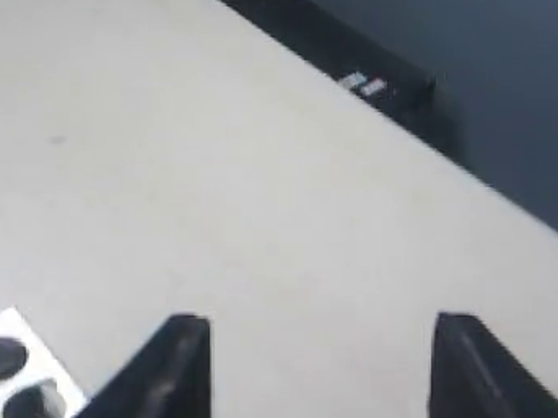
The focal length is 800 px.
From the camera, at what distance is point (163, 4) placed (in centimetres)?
65.7

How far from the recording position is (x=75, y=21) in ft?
2.047

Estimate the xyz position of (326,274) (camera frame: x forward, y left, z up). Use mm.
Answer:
(456, -27, -37)

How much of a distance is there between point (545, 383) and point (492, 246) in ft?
0.317

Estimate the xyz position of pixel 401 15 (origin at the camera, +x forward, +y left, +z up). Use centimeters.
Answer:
(94.2, -14.6, 23.2)

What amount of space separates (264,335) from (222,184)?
0.387 feet

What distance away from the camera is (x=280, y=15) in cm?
101.5

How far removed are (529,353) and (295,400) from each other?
0.130 metres

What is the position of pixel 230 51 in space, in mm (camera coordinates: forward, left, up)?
(616, 38, 122)

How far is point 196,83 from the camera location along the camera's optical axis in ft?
1.901

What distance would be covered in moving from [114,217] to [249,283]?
92 millimetres

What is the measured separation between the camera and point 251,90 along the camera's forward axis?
58.1 centimetres

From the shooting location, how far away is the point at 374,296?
44.7 cm

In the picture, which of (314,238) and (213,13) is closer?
(314,238)

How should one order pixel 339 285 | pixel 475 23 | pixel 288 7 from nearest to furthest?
1. pixel 339 285
2. pixel 475 23
3. pixel 288 7

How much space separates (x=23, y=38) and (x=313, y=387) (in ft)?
1.180

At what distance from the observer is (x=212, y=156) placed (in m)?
0.521

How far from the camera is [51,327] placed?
41.5 cm

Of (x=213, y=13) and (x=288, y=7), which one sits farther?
(x=288, y=7)

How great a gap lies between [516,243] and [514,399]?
41.4 cm

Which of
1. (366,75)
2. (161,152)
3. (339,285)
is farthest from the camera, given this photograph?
(366,75)

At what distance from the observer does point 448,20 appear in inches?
34.75

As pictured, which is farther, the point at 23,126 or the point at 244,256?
the point at 23,126
